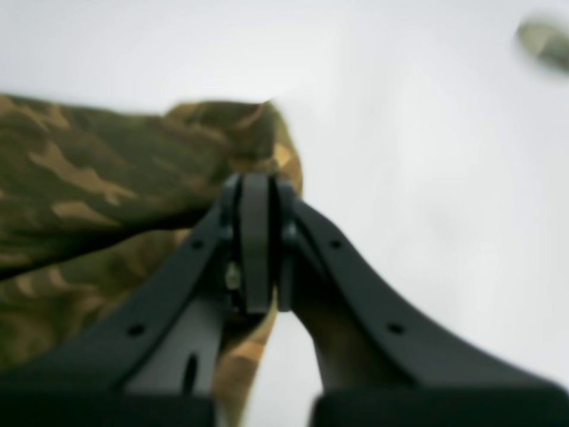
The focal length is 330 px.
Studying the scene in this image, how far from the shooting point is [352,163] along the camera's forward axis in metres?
0.25

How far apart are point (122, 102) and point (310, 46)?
17.1 centimetres

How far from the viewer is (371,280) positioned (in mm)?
73

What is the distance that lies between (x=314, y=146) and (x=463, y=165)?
0.365ft

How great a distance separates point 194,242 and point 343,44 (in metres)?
0.27

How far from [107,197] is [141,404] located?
0.706ft

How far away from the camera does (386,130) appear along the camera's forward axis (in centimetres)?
25.9

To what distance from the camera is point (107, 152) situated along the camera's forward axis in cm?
23.6

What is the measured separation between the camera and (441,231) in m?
0.23

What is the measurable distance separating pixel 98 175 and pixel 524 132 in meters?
0.32

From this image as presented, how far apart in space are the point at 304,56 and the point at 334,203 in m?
0.14

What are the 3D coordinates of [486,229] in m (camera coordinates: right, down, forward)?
(0.139, 0.011, 0.230)

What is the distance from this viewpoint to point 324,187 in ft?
0.79

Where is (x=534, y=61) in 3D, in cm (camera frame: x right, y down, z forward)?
(21.6, -13.1, 29.0)

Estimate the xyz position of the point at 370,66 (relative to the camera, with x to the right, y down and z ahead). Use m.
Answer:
(0.073, -0.126, 0.282)

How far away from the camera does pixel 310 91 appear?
27.2cm

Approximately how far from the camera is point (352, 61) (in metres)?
0.28

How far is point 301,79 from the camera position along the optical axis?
10.91 inches
